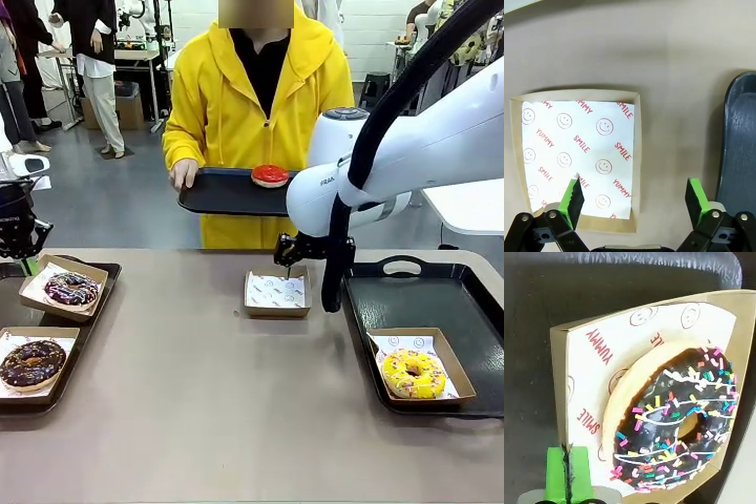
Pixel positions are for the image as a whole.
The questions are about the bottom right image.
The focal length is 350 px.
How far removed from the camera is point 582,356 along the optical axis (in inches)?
6.01

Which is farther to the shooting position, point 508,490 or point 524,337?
point 508,490

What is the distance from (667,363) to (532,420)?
0.11 m

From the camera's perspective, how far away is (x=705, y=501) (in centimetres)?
29.2

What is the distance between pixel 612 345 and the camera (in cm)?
15.9

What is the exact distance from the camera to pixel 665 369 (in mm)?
168

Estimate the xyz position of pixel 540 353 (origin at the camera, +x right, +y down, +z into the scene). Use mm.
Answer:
(-54, -15, 208)

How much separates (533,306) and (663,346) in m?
0.08

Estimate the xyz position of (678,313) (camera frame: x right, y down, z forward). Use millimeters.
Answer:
(24, -32, 173)

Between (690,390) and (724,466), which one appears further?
(724,466)

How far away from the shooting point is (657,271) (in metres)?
0.20

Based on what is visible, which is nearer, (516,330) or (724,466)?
(516,330)

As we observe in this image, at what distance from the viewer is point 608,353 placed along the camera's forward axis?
0.16m

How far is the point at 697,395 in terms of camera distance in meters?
0.18

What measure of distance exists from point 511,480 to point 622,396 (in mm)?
140

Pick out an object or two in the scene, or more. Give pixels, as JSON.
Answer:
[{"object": "sprinkled donut", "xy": [678, 418]}]

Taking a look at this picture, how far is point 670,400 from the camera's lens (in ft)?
0.57

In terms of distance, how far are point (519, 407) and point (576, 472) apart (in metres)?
0.11
